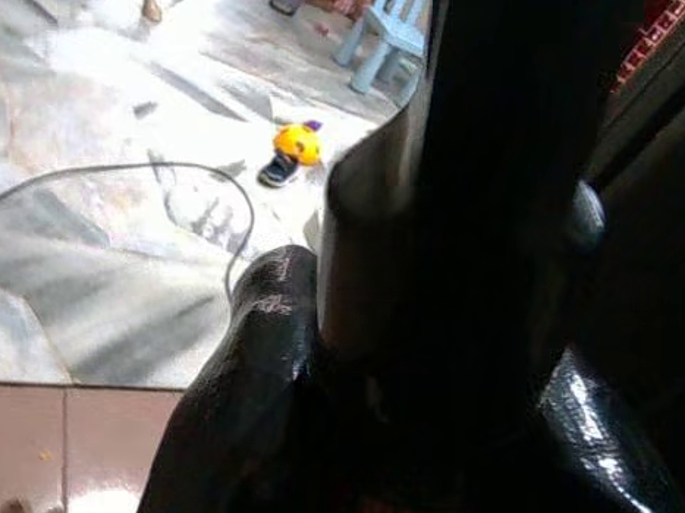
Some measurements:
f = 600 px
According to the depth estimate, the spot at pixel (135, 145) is 1.44 m from the camera.
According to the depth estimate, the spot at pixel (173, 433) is 0.06 m from the camera.
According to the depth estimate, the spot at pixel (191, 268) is 1.24 m from the camera.
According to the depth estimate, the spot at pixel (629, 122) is 0.94 m from the camera.
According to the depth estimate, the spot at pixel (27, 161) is 1.21 m from the camera.
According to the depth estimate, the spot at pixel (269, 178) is 1.60 m from the camera.
